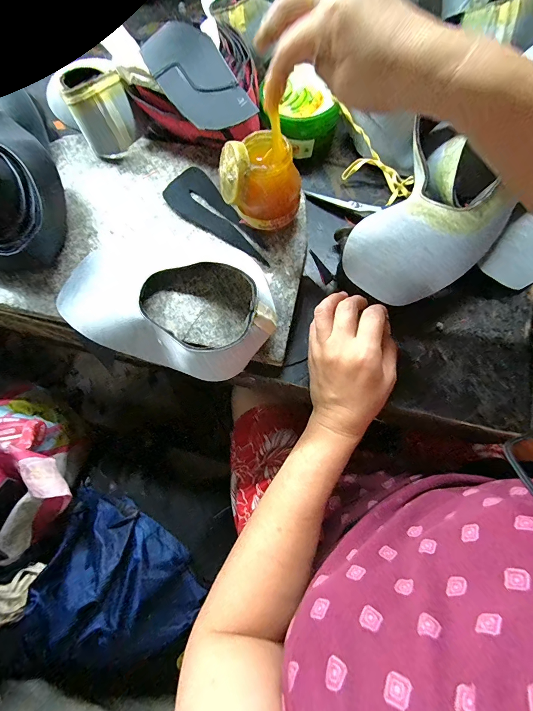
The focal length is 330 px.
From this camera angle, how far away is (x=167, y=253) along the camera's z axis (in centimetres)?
38.4

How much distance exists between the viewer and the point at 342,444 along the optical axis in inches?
12.14

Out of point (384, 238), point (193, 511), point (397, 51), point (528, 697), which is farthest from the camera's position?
point (193, 511)

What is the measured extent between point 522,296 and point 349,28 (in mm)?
318

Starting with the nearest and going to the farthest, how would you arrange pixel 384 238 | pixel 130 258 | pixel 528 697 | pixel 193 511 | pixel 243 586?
1. pixel 528 697
2. pixel 243 586
3. pixel 384 238
4. pixel 130 258
5. pixel 193 511

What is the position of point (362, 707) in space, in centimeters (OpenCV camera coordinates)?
(4.8, 17.5, 16.3)

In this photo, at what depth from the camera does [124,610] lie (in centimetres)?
38.5

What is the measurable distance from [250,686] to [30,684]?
466 millimetres

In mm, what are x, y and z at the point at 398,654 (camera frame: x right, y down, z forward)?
(72, 164, 180)

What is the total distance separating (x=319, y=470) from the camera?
30.3 cm

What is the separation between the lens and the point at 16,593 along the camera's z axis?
44.0 centimetres

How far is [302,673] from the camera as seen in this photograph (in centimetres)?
19.2

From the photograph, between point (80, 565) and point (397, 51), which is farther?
point (80, 565)

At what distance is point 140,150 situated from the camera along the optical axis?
0.439 metres

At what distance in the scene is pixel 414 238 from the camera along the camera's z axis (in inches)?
12.88

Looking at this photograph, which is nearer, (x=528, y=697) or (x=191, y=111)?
(x=528, y=697)

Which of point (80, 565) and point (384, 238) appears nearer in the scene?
point (384, 238)

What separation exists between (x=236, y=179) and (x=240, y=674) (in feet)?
1.283

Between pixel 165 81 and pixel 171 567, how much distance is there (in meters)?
0.575

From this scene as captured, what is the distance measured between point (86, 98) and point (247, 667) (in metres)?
0.564

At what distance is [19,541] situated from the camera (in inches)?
16.73

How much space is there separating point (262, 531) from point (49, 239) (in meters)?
0.386

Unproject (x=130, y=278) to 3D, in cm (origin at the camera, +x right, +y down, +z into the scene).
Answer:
(-15.2, -8.6, 36.6)
